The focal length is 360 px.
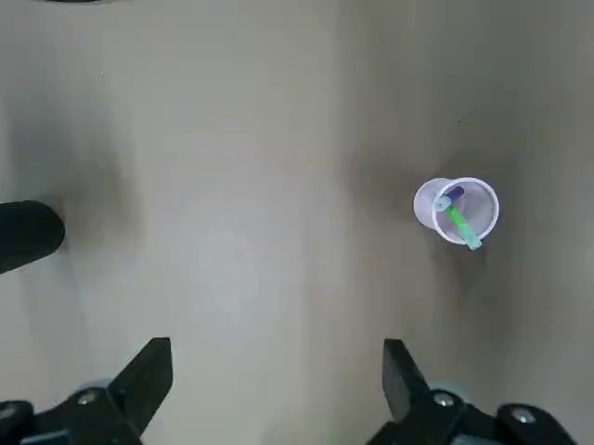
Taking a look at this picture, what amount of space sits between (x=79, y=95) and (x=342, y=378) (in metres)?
0.636

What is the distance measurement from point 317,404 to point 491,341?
323 millimetres

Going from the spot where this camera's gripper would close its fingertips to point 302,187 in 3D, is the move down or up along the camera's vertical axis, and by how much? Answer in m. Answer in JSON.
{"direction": "up", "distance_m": 0.114}

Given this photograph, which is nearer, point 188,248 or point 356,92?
point 356,92

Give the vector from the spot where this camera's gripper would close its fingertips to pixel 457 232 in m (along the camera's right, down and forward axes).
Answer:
(0.231, -0.044, 0.348)

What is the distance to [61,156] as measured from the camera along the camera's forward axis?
1.873ft

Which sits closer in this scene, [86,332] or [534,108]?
[534,108]

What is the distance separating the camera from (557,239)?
58.7 centimetres

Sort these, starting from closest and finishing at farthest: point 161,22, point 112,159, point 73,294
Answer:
1. point 161,22
2. point 112,159
3. point 73,294

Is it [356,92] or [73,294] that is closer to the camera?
[356,92]

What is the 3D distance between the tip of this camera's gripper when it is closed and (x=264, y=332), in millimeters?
484

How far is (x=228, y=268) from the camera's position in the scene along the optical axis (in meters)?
0.601

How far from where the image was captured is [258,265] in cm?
60.0

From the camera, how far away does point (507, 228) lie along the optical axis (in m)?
0.584

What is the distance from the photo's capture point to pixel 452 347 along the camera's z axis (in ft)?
2.038

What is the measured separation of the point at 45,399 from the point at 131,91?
1.856 feet

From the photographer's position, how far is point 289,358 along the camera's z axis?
0.628 meters

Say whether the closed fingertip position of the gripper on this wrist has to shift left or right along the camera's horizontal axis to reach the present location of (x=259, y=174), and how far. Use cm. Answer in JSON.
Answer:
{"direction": "left", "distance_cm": 5.4}

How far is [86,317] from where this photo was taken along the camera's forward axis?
0.618 m

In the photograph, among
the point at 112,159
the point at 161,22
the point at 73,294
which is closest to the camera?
the point at 161,22

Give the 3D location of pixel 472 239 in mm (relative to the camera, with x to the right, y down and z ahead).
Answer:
(233, 16, 479)

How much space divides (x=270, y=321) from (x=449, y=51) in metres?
0.513

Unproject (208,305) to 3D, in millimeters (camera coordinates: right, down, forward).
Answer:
(-154, 133, 612)

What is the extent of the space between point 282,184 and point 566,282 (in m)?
0.503

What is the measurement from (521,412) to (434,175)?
1.717 ft

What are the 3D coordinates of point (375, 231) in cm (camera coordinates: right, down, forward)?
(12.5, 0.6, 58.8)

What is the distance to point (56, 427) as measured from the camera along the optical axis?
92 millimetres
